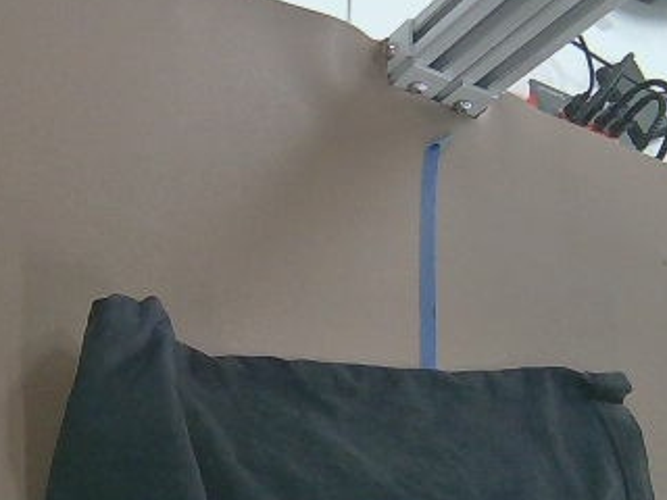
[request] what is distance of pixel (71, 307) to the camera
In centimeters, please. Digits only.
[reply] 41.3
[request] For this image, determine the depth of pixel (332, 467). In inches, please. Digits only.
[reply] 17.6
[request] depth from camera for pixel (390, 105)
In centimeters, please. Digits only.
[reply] 56.0
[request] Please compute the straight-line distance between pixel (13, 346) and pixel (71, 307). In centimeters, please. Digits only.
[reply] 3.3
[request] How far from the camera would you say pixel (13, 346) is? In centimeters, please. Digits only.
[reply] 39.1
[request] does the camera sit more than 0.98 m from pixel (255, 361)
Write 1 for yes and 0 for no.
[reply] 0
